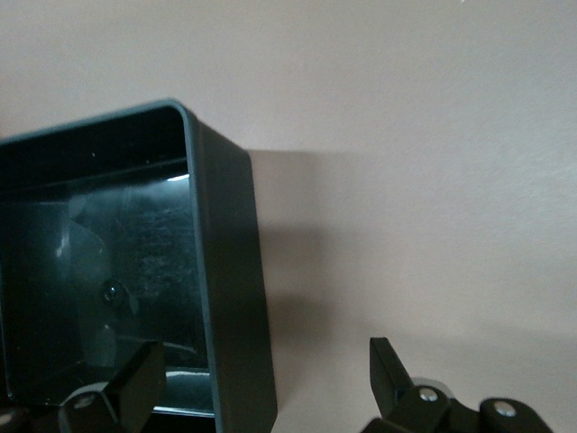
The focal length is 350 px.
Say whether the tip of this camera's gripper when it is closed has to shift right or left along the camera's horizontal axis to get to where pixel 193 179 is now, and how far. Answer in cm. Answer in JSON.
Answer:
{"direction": "left", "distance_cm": 3.9}

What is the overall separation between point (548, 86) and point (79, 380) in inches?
17.19

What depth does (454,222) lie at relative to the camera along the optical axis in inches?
9.29

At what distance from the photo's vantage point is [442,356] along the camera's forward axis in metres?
0.240

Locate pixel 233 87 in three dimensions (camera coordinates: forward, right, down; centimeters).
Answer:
(28.3, -4.6, -10.5)

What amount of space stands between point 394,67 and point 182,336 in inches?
10.58

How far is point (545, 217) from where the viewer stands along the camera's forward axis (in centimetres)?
22.0

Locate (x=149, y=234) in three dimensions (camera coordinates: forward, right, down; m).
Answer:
(0.300, -0.122, 0.015)

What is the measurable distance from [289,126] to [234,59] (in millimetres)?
74

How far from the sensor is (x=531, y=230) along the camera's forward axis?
0.730ft

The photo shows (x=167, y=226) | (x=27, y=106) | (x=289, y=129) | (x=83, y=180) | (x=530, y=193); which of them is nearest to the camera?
(x=530, y=193)

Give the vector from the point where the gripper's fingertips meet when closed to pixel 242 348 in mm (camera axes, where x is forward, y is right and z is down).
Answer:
(49, -19, 20)

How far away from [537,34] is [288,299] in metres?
0.245

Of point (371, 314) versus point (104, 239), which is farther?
point (104, 239)

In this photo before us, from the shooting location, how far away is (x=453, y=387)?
0.782 feet

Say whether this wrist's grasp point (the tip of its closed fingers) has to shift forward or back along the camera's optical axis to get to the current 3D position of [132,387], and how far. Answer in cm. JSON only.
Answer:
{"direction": "back", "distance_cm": 4.5}

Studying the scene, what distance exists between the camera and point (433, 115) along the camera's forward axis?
239 mm

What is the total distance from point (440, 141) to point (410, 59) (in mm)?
61

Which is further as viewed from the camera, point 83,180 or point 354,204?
point 83,180

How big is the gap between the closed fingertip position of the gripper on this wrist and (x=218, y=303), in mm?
39

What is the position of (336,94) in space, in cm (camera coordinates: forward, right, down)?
(25.8, 3.4, -9.2)

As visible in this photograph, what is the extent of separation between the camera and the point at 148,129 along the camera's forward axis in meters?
0.206

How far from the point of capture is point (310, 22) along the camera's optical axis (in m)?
0.262

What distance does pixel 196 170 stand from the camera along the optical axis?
179 mm

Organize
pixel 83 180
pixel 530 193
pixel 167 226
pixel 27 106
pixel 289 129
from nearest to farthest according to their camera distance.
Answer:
pixel 530 193 → pixel 289 129 → pixel 167 226 → pixel 83 180 → pixel 27 106

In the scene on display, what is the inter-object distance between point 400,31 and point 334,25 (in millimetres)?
48
